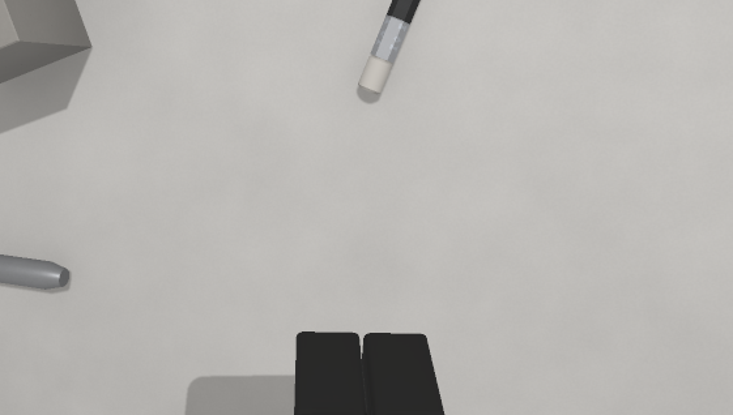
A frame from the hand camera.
Operator: How much distance separates the camera from the plug near (x=5, y=269)?
(A) 0.223 meters
(B) 0.314 meters
Robot: A
Operator: Tell me the distance from the viewpoint to the spot at pixel (x=400, y=47).
(A) 0.203 meters
(B) 0.045 meters
(C) 0.096 meters
(D) 0.432 meters
Robot: A
Operator: Estimate depth: the spot at pixel (x=119, y=317).
(A) 0.407 meters
(B) 0.235 meters
Robot: B
